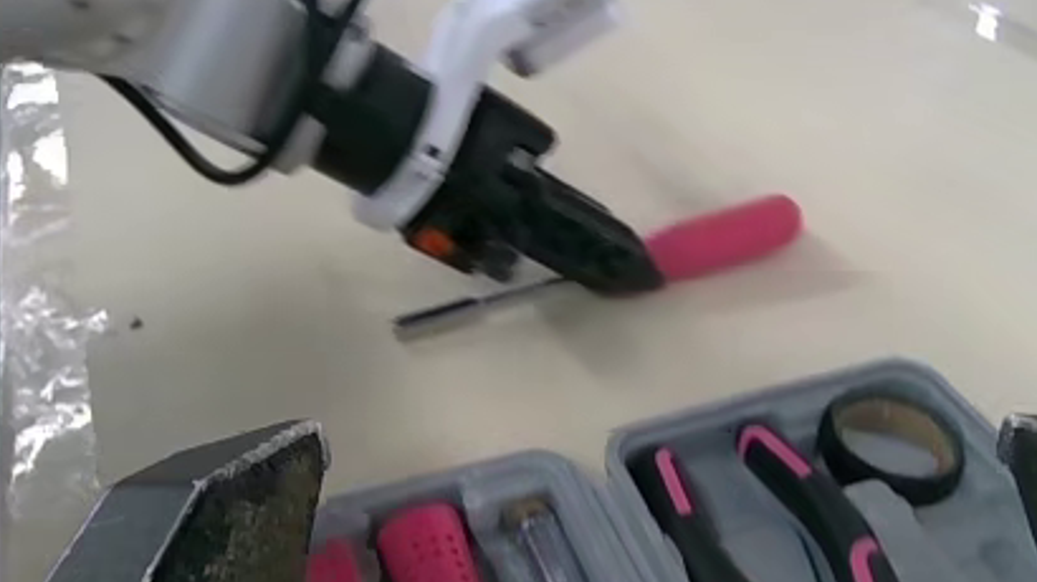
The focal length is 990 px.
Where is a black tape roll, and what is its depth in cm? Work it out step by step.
Location: (876, 411)
Opposite edges: (824, 421), (963, 468)
Size in the image = sqrt((963 - 824)^2 + (468 - 421)^2) = 147 px
Physical size ≈ 4.2 cm
Depth = focal length * physical size / size in the image = 990 * 4.2 / 147 = 28.3 cm
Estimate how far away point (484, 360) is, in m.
0.35
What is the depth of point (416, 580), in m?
0.26
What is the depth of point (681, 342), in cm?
36.5
